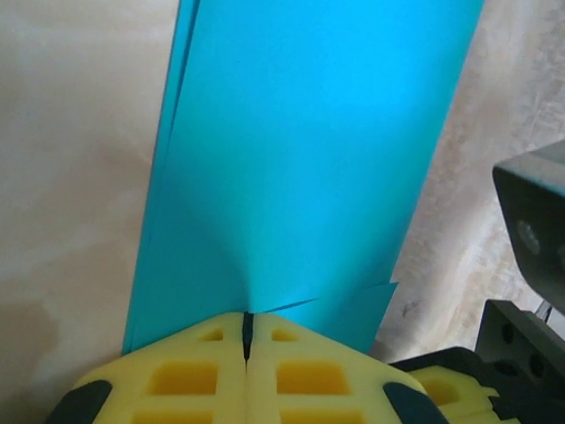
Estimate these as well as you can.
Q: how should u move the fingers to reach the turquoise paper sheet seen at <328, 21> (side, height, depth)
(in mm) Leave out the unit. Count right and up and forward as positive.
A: +15, +62, +19
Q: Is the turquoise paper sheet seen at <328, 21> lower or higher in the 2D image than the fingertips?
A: higher
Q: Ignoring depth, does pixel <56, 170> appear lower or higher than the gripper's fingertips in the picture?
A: higher
